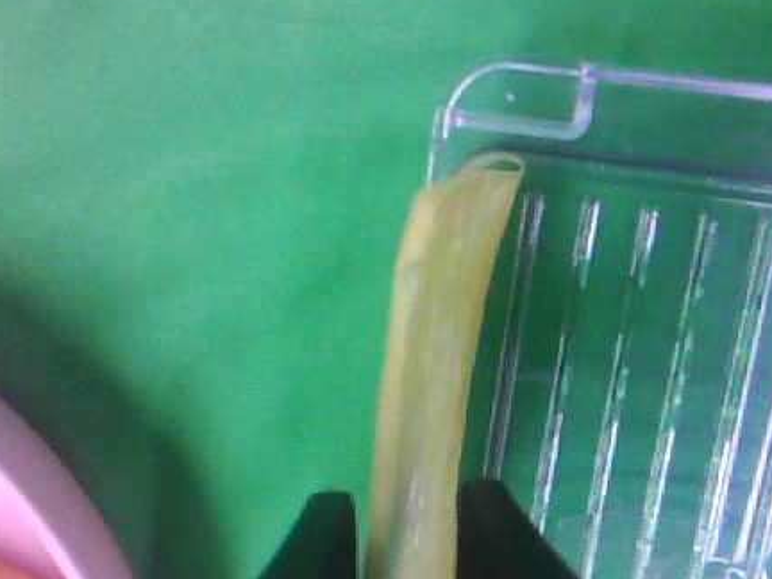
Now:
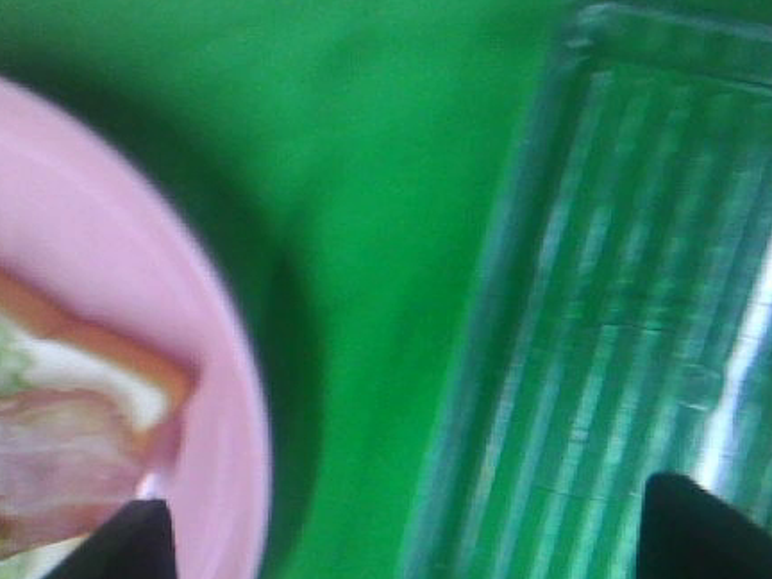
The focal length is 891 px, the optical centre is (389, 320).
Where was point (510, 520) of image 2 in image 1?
out of view
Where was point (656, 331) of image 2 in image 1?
[664, 518]
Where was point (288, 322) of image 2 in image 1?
[190, 519]
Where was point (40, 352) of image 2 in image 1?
out of view
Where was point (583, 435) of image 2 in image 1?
out of view
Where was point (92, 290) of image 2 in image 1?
out of view
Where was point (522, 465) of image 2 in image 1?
out of view
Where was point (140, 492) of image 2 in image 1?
out of view
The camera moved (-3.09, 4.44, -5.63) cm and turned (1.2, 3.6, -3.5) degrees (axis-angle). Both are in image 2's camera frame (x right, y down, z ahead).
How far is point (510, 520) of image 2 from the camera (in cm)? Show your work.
In image 1: out of view, so can't triangulate
Depth by eye ≈ 25.6 cm
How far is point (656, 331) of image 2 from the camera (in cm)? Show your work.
In image 1: (664, 518)
Lens distortion: small
Corrected for the turn = (664, 518) rotated by (-1.2, -3.6, 3.5) degrees = (592, 549)
Shift in y = 549 − 331 = 218 px
Pixels from centre = 549 − 320 = 229 px
Depth = (focal length × move down − pixels from centre × move ahead) / shift = (891 × 4.44 − 229 × (-5.63)) / 218 = (3956.04 − (-1289.27)) / 218 = 5245.31 / 218 = 24.1 cm
